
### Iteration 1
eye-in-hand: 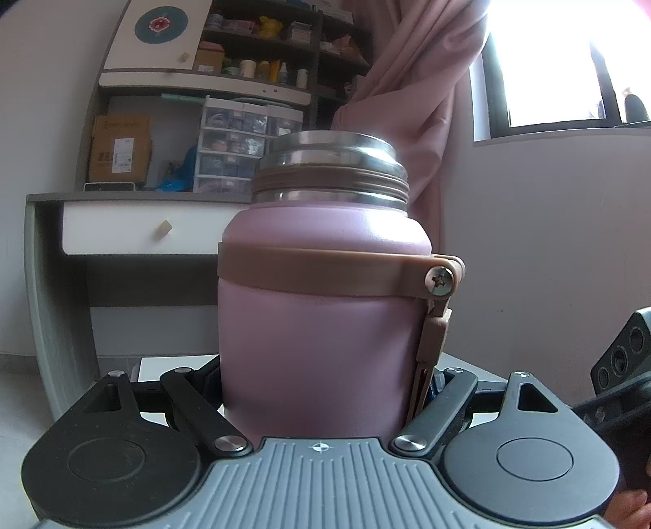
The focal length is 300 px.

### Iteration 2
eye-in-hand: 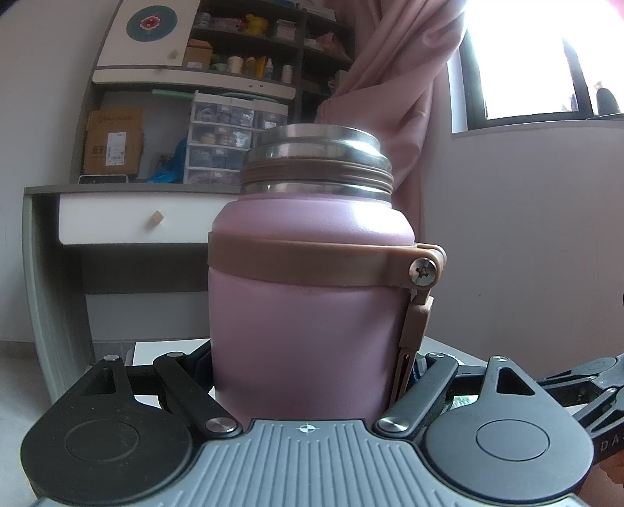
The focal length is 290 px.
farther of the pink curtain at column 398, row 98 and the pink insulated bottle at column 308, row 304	The pink curtain
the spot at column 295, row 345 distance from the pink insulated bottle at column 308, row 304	1.3cm
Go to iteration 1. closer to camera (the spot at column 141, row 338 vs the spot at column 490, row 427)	The spot at column 490, row 427
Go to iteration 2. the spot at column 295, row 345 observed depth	8.2cm
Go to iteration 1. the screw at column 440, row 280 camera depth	8.2cm
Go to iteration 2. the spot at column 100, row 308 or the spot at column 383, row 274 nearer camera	The spot at column 383, row 274
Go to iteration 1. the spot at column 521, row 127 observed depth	69.9cm
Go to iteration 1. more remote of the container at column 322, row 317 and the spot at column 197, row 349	The spot at column 197, row 349
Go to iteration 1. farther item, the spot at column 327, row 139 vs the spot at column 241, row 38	The spot at column 241, row 38
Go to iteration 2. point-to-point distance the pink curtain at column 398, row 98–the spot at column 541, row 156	47.3cm
